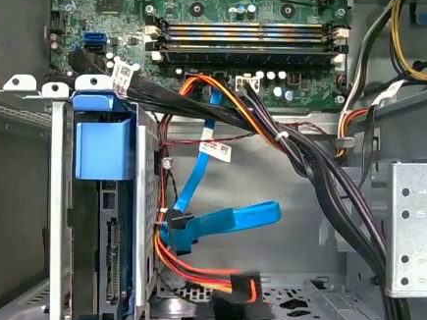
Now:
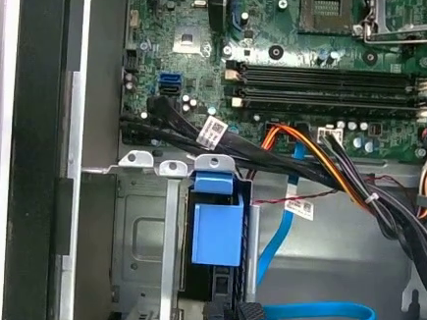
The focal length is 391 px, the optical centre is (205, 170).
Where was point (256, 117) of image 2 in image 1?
[178, 70]
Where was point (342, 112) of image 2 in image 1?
[261, 63]
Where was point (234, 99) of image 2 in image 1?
[153, 53]
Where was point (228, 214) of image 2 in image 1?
[109, 130]
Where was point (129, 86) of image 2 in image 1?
[53, 46]
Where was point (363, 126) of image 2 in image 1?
[281, 74]
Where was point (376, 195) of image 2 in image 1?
[286, 133]
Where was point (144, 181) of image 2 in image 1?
hidden
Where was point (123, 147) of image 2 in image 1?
hidden
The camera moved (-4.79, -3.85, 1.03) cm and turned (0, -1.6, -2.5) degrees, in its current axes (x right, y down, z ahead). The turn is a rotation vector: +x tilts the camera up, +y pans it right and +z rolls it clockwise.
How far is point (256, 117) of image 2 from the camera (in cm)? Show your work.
In image 1: (178, 70)
Lens distortion: small
Corrected for the turn = (178, 70) rotated by (0, 1.6, 2.5) degrees = (193, 69)
Disparity in x = 193 - 256 = -63 px
Pixels from centre = 193 - 205 = -12 px
Depth = (focal length * move right - pixels from centre * move ahead) / disparity = (391 * (-4.79) - (-12) * 1.03) / (-63) = (-1872.89 - (-12.36)) / (-63) = -1860.53 / (-63) = 29.5 cm
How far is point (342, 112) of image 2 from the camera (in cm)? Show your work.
In image 1: (261, 63)
Lens distortion: small
Corrected for the turn = (261, 63) rotated by (0, 1.6, 2.5) degrees = (277, 65)
Disparity in x = 277 - 342 = -65 px
Pixels from centre = 277 - 205 = 72 px
Depth = (focal length * move right - pixels from centre * move ahead) / disparity = (391 * (-4.79) - 72 * 1.03) / (-65) = (-1872.89 - 74.16) / (-65) = -1947.05 / (-65) = 30.0 cm
